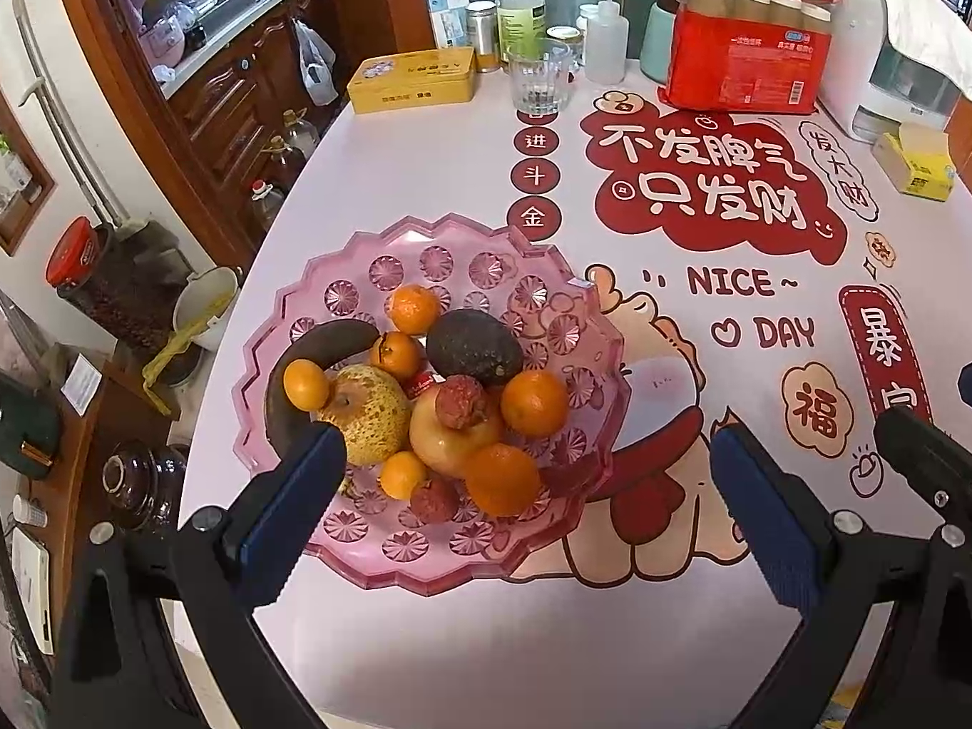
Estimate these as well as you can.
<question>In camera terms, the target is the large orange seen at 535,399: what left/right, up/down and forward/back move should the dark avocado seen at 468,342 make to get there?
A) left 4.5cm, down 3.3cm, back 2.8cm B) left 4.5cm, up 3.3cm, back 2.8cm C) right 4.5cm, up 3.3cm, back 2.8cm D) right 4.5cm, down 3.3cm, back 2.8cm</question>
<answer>D)</answer>
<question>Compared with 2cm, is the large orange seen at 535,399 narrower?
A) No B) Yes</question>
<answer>A)</answer>
